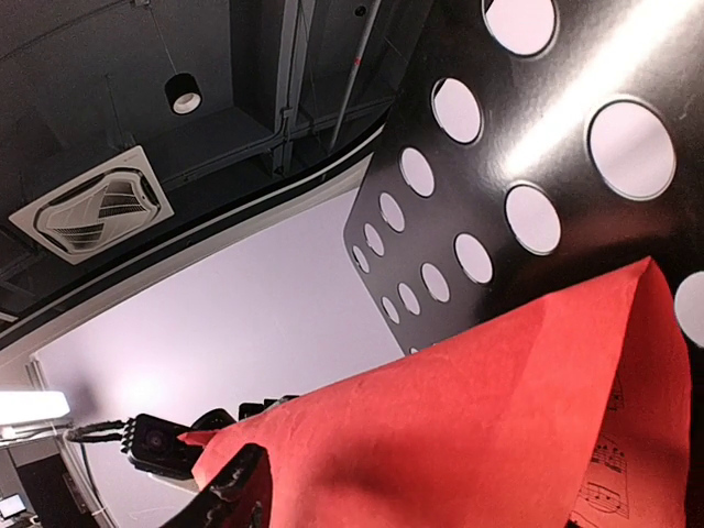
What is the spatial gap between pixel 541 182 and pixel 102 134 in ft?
8.52

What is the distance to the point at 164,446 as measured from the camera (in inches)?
7.91

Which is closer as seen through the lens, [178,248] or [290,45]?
[290,45]

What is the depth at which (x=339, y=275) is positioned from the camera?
33.85 inches

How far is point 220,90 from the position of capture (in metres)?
2.66

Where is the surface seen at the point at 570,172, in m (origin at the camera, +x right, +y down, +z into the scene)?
(0.055, -0.023, 0.084)

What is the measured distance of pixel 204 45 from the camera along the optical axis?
215.6 centimetres

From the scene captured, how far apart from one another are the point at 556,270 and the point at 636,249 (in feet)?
0.10

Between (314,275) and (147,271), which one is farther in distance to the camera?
(147,271)

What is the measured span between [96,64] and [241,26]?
1.03 meters

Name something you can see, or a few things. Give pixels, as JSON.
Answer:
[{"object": "red page", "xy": [473, 418]}]

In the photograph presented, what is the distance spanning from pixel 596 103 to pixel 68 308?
3611 millimetres

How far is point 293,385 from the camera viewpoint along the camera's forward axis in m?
0.76

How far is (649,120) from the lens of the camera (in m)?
0.06

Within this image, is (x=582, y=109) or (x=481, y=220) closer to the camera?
(x=582, y=109)

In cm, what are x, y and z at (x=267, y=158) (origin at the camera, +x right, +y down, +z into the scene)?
(-83.4, -95.7, 334.2)

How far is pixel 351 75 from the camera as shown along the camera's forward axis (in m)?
2.84

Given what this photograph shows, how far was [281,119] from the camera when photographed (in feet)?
9.69
